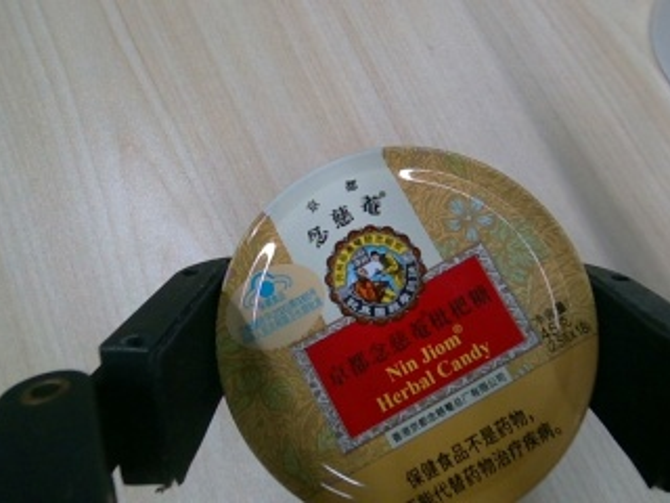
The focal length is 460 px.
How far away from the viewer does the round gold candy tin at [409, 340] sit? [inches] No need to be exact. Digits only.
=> 3
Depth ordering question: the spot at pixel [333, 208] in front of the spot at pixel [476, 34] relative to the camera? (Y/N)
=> Y
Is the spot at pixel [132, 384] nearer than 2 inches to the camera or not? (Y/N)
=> N
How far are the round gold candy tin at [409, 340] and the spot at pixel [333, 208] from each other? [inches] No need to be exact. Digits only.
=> 1
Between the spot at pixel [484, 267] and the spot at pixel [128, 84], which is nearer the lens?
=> spot at pixel [484, 267]
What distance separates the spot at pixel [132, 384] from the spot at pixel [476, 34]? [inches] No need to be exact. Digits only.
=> 6
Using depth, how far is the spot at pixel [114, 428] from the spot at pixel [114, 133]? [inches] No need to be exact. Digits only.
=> 4
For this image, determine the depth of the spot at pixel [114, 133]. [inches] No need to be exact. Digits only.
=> 6
